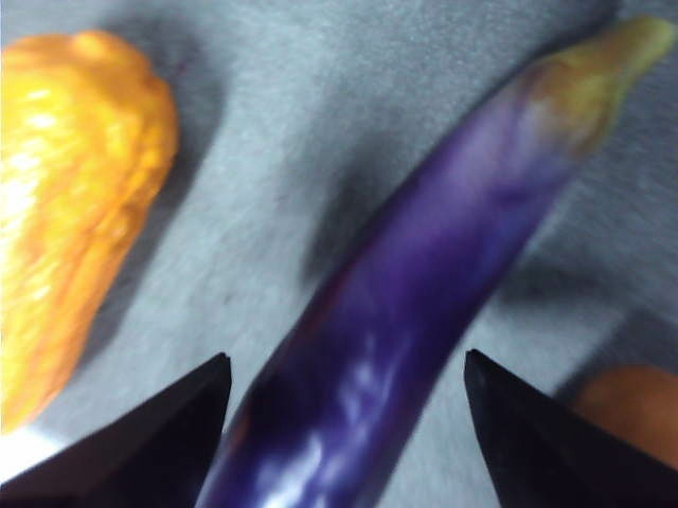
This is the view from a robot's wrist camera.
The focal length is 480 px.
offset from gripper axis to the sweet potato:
Right: 6.8 centimetres, down: 0.7 centimetres.
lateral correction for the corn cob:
Left.
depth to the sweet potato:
12.0 centimetres.
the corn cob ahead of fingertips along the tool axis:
1.2 centimetres.
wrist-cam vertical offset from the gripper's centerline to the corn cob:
Up: 3.8 centimetres.
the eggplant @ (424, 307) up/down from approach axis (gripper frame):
Up: 1.7 centimetres.
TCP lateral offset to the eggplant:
Right: 1.8 centimetres.
